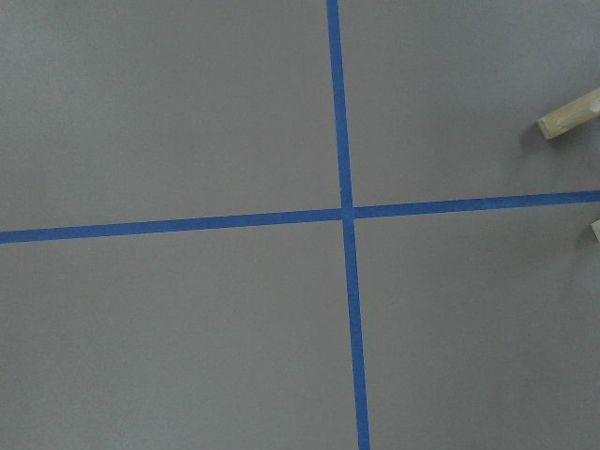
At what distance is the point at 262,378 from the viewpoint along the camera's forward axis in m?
0.37

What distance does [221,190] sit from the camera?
14.60 inches

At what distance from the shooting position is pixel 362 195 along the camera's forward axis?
0.37 meters

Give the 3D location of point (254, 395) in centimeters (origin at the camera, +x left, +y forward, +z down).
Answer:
(3.9, 36.9, 14.2)

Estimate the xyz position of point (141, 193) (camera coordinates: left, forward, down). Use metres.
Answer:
(0.135, 0.371, -0.029)

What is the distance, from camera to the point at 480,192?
0.37m

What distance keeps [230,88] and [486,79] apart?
0.22 metres

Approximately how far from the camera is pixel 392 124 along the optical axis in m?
0.37

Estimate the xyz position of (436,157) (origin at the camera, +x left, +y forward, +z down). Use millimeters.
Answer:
(-116, 372, -59)

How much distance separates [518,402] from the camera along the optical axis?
370mm

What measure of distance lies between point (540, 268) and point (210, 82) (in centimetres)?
32.3

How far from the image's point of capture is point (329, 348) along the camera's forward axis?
370 millimetres

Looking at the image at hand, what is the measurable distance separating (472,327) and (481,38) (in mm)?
247

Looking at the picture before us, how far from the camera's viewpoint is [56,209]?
371 millimetres

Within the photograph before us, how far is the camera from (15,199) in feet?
1.22

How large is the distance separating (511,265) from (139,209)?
320 millimetres

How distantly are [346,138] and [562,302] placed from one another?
231 millimetres

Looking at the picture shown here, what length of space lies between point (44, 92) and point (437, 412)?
43.2 cm
